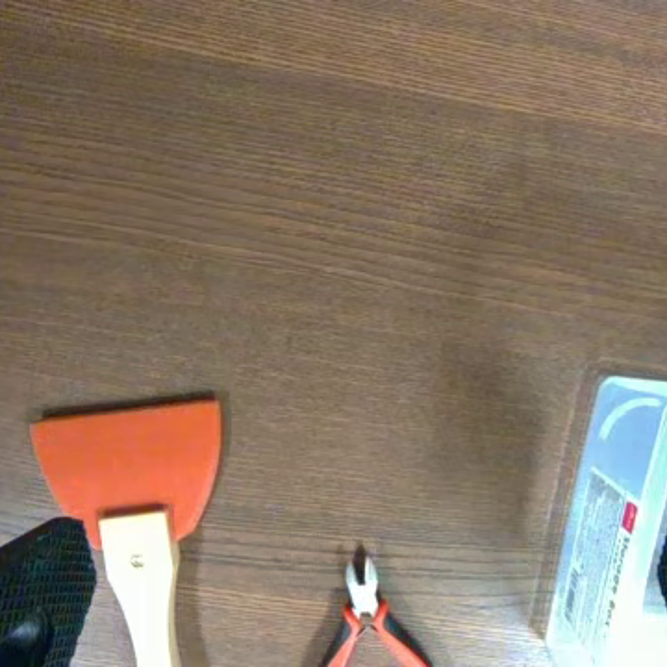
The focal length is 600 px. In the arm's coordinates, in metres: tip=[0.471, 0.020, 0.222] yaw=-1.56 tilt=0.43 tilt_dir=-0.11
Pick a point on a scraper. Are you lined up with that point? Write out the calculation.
Scraper: at (130, 454)
Where the gripper would land: (356, 384)
Error right in the image ~ -0.119 m
Error up in the image ~ -0.037 m
Image right, in the arm's axes = (cos(yaw), sin(yaw)) = (cos(-1.56), sin(-1.56)) = (0.011, -1.000)
Image up, in the arm's axes = (-sin(yaw), cos(yaw)) = (1.000, 0.011)
Move = error right * image right + error up * image up = -0.119 * (0.011, -1.000) + (-0.037) * (1.000, 0.011) = (-0.038, 0.119) m
Goal = tip + move = (0.471, 0.020) + (-0.038, 0.119) = (0.433, 0.139) m
Distance to move = sqrt((-0.038)**2 + 0.119**2) = 0.125 m
Lined up (within 0.02 m)? 0.125 >= 0.02, so no
